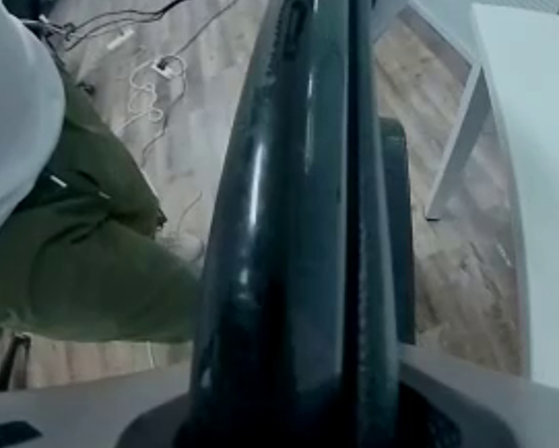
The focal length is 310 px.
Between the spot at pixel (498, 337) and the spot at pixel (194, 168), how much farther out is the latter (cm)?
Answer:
59
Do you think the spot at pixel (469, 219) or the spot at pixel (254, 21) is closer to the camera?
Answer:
spot at pixel (469, 219)
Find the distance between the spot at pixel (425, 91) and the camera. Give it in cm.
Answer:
125
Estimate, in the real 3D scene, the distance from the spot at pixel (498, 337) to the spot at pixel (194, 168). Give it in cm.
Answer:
139
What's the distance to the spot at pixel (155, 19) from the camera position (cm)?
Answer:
213
